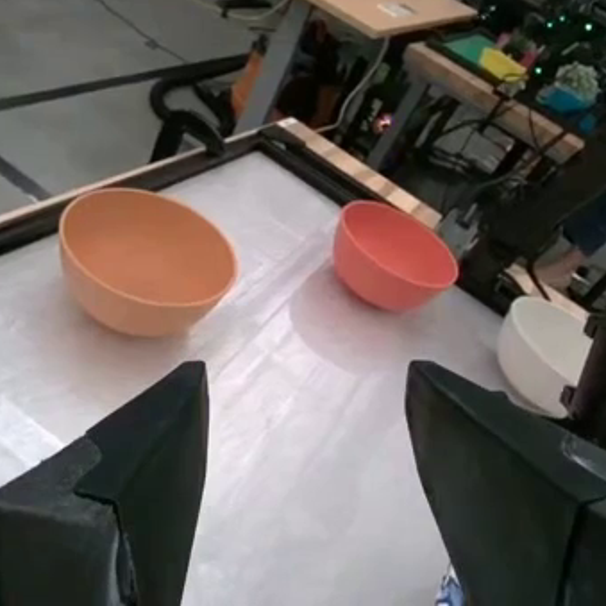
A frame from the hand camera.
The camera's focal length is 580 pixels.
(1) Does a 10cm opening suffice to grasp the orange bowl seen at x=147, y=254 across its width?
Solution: no
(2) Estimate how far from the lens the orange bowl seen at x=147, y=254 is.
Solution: The estimated depth of the orange bowl seen at x=147, y=254 from the camera is 550mm.
